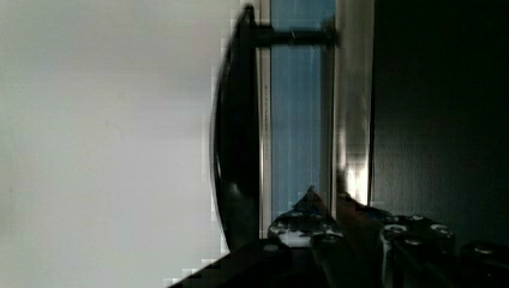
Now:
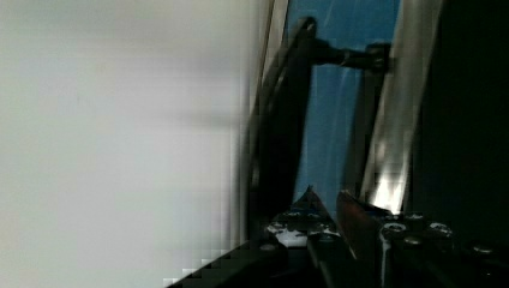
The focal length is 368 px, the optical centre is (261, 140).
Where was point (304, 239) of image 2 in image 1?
on the gripper
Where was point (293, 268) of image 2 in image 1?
on the gripper
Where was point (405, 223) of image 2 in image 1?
on the gripper
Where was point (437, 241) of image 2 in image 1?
on the gripper
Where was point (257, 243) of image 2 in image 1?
on the gripper
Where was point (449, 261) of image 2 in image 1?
on the gripper
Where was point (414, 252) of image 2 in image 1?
on the gripper
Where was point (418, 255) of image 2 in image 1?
on the gripper
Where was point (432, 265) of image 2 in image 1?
on the gripper
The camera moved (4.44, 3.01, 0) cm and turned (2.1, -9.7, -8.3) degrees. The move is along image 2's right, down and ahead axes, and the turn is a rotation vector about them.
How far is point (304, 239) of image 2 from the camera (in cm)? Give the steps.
Match in image 1: it moves with the camera, so can't triangulate
Estimated depth ≈ 11.3 cm
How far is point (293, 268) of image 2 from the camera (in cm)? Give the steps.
Match in image 1: it moves with the camera, so can't triangulate
Estimated depth ≈ 10.6 cm
